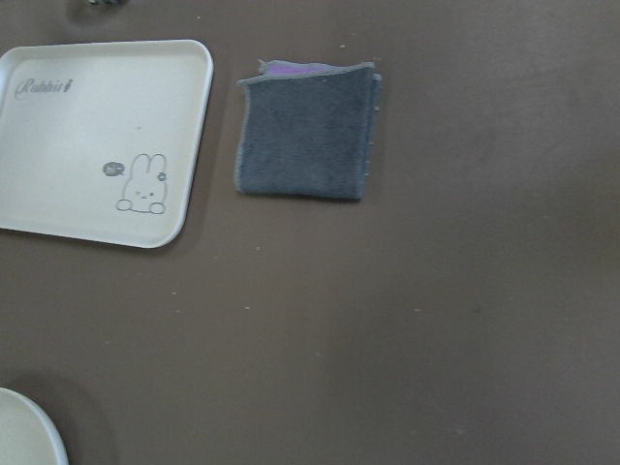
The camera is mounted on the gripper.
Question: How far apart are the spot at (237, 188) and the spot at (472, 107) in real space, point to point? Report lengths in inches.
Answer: 8.7 inches.

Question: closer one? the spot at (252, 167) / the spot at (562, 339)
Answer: The spot at (562, 339).

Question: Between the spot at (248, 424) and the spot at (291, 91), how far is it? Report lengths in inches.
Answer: 12.1 inches.

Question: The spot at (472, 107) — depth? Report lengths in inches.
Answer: 15.1 inches.

